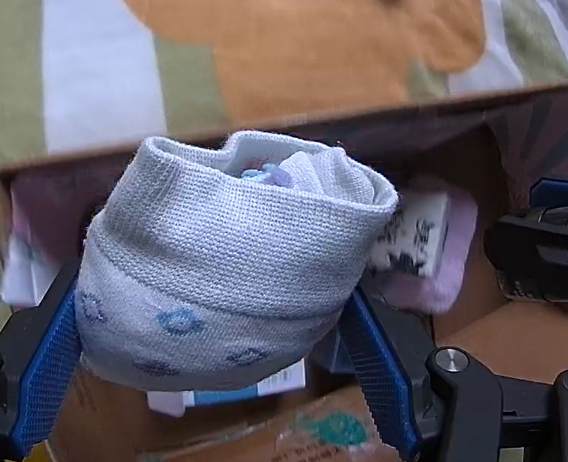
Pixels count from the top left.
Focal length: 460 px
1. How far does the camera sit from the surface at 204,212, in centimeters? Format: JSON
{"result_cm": 8.3}
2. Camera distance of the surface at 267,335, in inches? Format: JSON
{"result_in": 3.7}
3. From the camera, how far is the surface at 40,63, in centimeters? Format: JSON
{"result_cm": 22.7}
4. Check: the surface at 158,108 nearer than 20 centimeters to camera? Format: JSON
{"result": false}
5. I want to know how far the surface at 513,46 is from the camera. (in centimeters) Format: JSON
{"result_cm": 32.3}
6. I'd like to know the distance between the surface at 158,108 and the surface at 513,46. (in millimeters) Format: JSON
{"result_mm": 283}
